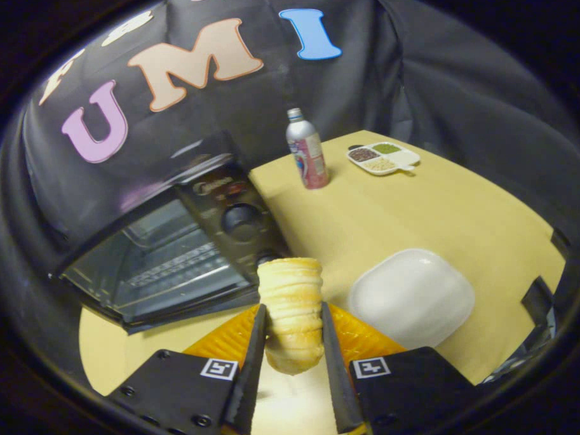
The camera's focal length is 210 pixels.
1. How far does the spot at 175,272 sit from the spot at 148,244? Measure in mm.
Estimated: 148 millimeters.
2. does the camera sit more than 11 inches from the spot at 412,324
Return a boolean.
False
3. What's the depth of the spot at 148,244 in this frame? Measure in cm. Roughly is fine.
Somewhere near 39 centimeters.
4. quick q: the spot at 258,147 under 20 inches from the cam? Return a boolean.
False
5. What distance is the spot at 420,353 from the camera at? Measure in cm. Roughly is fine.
It's about 5 centimeters away.
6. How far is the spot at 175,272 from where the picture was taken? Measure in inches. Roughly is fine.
Around 12 inches.
